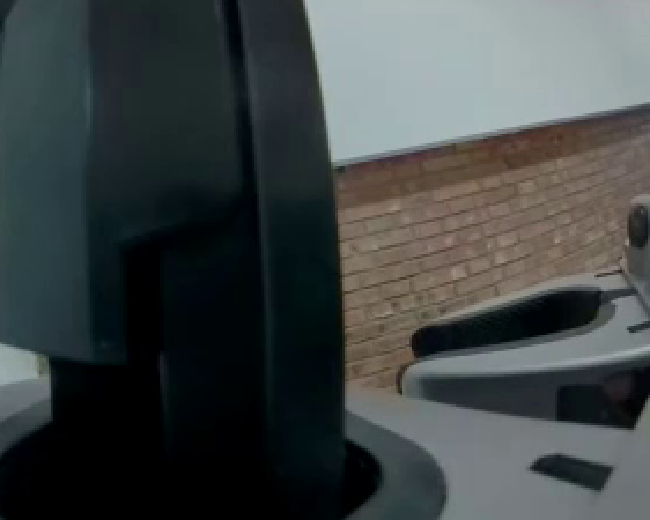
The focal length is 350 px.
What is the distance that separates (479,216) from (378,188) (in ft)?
1.426

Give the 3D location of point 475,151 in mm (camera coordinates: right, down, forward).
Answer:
(625, -412, 1442)

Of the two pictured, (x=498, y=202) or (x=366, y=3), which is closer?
(x=366, y=3)

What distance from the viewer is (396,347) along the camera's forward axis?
1.312 m

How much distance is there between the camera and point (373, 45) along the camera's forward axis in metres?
1.161

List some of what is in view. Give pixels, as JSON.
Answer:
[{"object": "black angular plastic telephone", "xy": [156, 209]}]

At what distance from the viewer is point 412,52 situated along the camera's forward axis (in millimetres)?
1201

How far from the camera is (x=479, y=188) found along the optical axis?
4.715ft

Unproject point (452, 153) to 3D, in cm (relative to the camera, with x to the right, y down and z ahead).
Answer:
(51.5, -39.7, 141.1)

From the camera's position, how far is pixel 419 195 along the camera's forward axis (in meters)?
1.364

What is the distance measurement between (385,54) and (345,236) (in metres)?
0.661

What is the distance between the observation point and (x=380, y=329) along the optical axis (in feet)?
4.258

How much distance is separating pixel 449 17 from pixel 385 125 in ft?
1.959

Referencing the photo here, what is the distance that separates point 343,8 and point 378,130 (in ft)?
1.622

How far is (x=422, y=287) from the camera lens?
1.347 metres

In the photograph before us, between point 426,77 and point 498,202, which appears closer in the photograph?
point 426,77

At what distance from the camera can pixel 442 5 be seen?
49.29 inches
